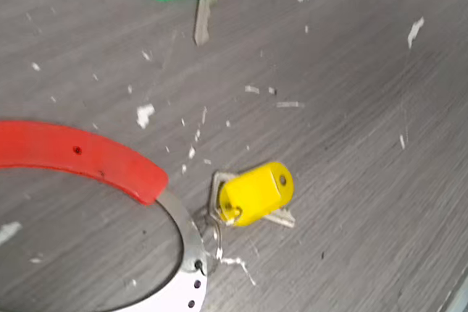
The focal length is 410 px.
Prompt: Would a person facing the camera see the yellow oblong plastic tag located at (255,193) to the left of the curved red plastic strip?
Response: yes

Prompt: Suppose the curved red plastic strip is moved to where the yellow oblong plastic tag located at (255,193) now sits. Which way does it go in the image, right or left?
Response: right

